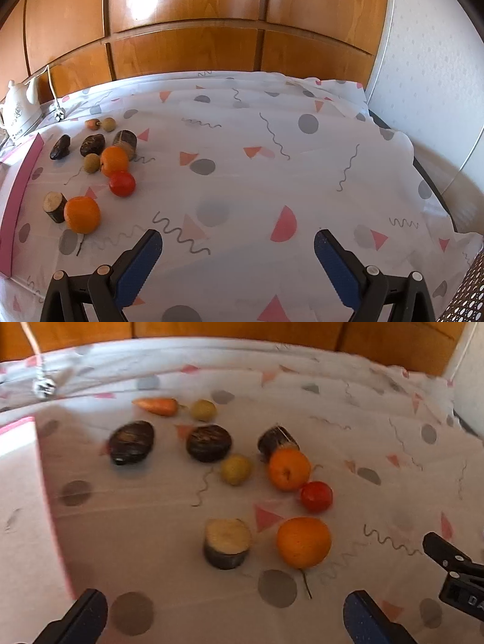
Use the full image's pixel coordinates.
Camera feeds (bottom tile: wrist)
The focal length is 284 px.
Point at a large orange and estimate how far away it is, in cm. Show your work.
Pixel: (303, 541)
Opposite edges: (295, 517), (312, 567)
Apparent span = √((312 − 295)² + (567 − 517)²) = 53 px
Physical span ≈ 3.8 cm
Distance = focal length × physical span ÷ apparent span = 284 × 3.8 ÷ 53 = 20.4 cm
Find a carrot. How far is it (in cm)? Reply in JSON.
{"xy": [157, 406], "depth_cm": 30.3}
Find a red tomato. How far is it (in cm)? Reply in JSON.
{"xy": [317, 496], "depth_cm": 23.8}
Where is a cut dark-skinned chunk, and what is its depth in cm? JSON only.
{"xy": [228, 543], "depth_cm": 19.2}
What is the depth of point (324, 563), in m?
0.217
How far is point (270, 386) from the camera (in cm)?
36.3
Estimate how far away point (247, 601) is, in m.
0.189
